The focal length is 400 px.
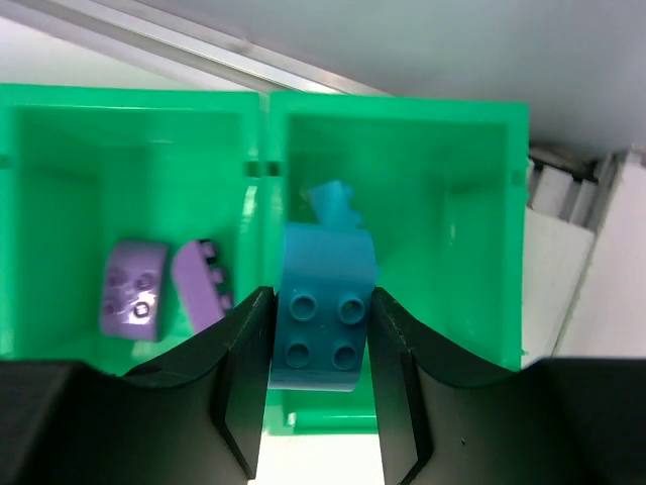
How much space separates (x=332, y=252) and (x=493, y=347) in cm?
10.8

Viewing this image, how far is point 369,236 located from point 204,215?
14.1 centimetres

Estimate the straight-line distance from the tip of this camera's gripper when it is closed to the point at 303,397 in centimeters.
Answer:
9.2

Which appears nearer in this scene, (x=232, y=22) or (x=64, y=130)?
(x=64, y=130)

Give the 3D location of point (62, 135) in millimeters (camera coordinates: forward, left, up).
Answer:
(203, 133, 54)

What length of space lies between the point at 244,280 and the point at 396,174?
126 millimetres

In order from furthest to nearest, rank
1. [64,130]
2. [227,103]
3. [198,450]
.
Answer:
[64,130]
[227,103]
[198,450]

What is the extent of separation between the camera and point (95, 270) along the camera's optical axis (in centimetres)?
23.9

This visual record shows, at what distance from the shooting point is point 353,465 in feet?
0.847

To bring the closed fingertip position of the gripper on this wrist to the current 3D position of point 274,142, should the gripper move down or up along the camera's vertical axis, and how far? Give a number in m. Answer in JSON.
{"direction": "up", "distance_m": 0.063}

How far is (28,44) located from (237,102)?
18.2cm

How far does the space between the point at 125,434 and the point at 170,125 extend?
18.0 cm

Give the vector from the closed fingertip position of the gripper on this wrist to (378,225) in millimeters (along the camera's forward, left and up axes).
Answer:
(105, -37, 30)

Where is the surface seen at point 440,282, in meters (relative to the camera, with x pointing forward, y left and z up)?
(0.253, -0.077, -0.026)

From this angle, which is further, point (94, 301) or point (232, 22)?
point (232, 22)

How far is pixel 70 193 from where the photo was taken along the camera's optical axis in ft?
0.698

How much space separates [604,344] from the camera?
0.259 m

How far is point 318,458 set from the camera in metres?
0.258

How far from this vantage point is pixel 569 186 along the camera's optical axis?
0.903 feet

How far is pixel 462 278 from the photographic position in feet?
0.748

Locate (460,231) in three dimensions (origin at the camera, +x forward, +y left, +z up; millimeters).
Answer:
(231, -82, 5)

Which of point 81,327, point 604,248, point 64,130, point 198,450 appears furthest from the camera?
point 604,248

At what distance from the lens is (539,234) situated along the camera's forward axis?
257 mm

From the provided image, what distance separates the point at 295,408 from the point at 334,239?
117mm

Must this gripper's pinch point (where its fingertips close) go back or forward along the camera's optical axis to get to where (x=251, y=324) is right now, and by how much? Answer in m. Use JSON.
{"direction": "back", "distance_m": 0.043}

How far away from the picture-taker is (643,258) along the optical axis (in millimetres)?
258

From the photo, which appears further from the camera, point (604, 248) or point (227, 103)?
point (604, 248)
